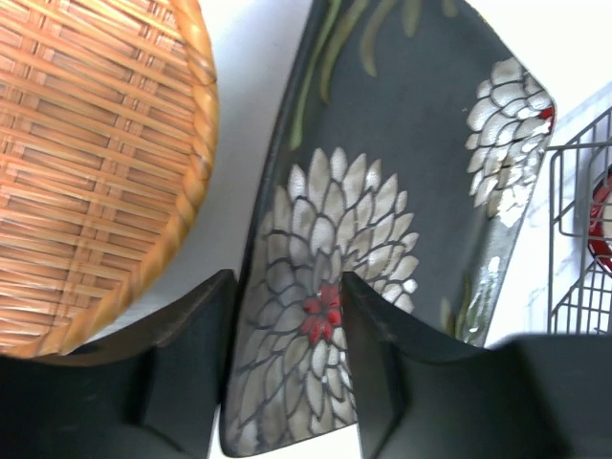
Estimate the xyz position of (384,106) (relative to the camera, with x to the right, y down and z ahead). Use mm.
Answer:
(34, -52, 151)

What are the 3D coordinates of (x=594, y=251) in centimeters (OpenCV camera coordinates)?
(31.8, 1.8, 40.2)

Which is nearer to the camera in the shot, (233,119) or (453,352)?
(453,352)

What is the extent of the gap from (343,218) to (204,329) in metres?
0.079

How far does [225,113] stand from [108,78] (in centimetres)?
4.8

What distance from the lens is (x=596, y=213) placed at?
0.374 meters

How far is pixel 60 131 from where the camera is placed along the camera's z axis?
0.116 metres

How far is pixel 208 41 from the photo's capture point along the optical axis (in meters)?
0.126

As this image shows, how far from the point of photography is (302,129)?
4.90 inches

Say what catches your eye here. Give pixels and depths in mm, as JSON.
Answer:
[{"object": "orange woven round plate", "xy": [96, 163], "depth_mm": 123}]

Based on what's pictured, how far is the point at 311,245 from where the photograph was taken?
0.149 metres

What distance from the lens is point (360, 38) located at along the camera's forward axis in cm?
12.8

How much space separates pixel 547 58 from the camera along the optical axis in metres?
0.287

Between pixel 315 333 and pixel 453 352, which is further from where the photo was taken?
pixel 315 333

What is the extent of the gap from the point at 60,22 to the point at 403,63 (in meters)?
0.118

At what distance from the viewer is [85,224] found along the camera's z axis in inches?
4.89

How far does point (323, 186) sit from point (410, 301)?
0.098m

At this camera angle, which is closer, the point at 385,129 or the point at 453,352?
the point at 453,352
